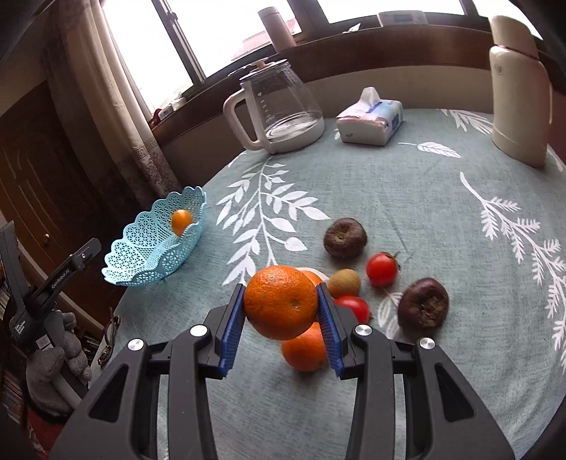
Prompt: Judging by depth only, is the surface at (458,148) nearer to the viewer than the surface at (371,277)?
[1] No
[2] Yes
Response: 1

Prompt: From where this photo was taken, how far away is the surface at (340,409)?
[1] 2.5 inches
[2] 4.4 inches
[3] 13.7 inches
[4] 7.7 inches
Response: 2

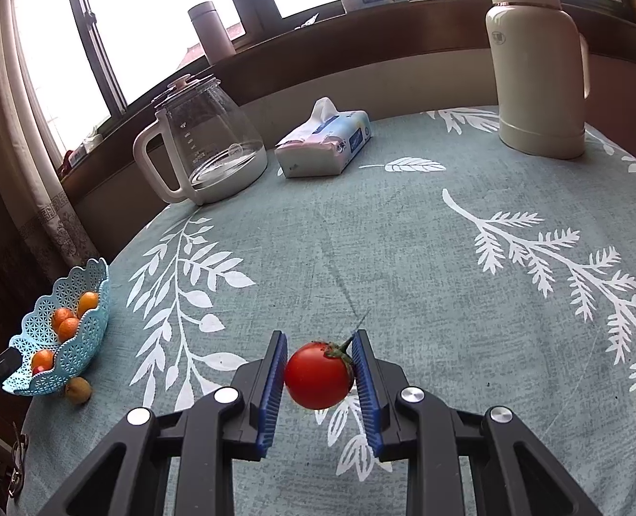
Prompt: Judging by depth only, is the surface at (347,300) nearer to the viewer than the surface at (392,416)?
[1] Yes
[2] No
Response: 2

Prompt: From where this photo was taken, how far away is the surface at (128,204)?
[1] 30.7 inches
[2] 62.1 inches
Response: 1

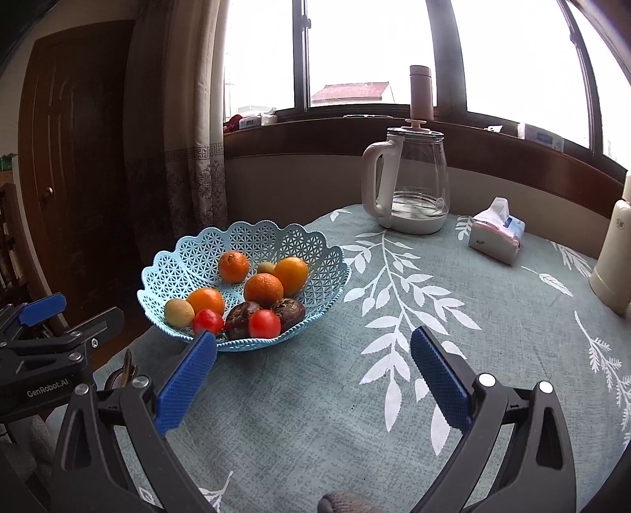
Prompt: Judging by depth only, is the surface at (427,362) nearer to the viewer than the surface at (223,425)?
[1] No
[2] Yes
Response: 2

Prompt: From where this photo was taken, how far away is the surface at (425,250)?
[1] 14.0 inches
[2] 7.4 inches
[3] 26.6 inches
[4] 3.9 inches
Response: 1

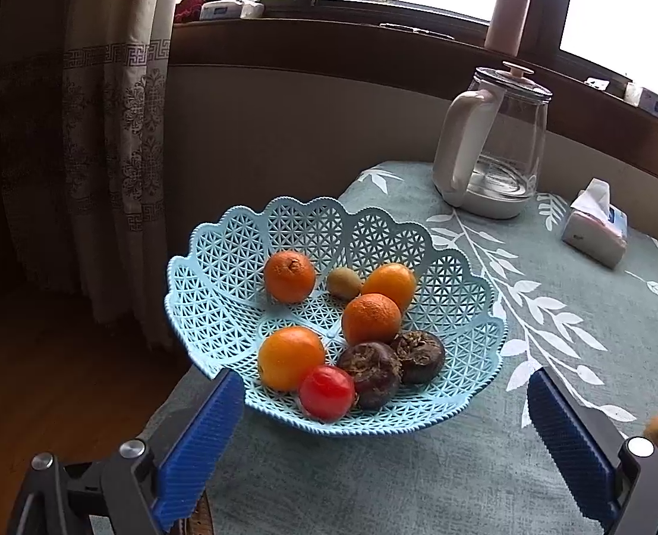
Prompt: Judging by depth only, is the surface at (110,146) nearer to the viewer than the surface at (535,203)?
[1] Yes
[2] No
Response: 2

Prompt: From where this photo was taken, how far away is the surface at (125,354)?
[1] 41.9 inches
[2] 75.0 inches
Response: 1

